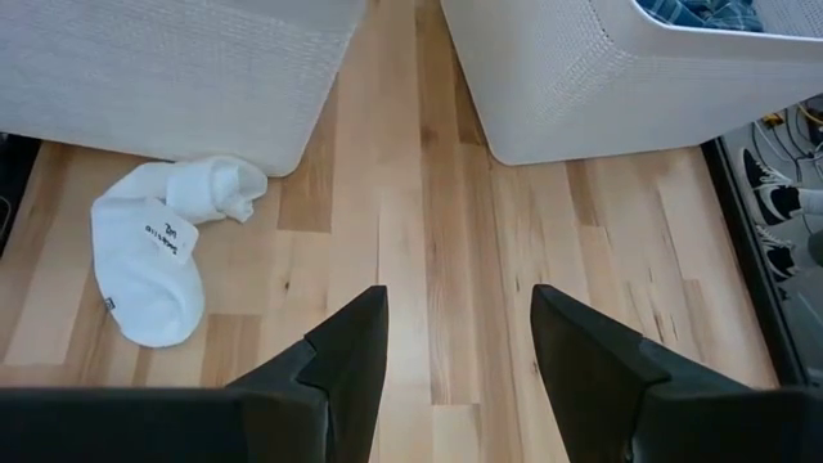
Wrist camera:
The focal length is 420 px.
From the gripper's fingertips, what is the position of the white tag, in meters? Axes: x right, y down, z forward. -0.189, -0.018, 0.195
